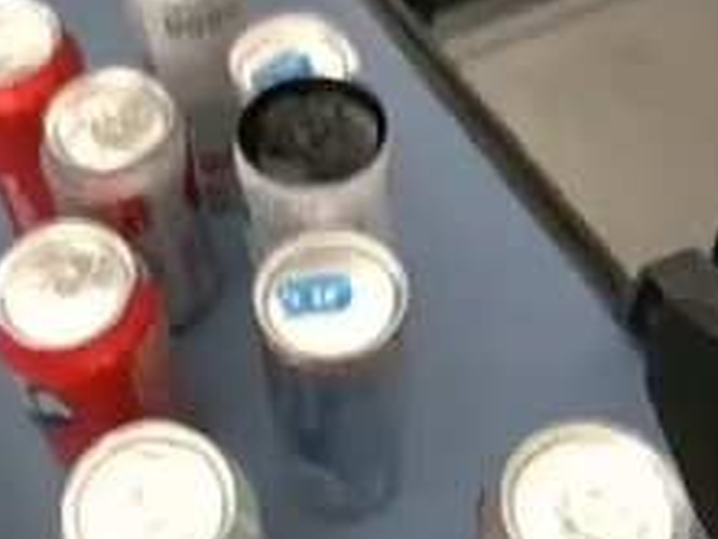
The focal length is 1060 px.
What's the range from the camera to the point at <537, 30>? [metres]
1.910 metres
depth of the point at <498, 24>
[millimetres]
1912 millimetres
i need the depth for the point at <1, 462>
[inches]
18.5 inches
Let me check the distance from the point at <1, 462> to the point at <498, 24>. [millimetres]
1590 millimetres
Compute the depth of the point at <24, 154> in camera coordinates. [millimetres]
472 millimetres
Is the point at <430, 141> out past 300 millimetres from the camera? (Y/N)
Y
